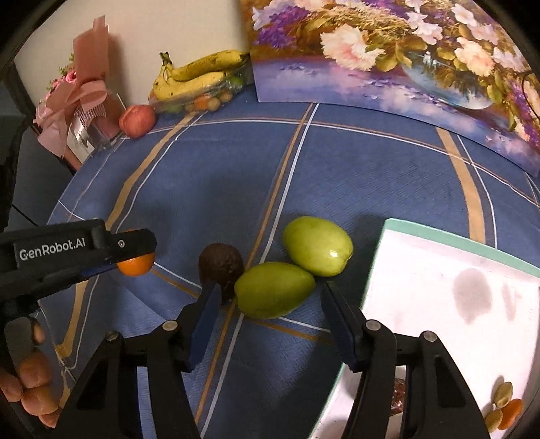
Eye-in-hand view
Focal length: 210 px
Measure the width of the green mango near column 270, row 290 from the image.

roughly 3.6 centimeters

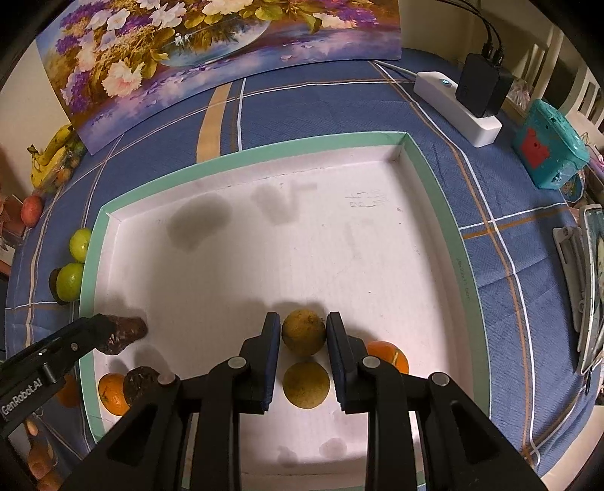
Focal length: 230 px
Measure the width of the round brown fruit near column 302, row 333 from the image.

roughly 2.5 centimeters

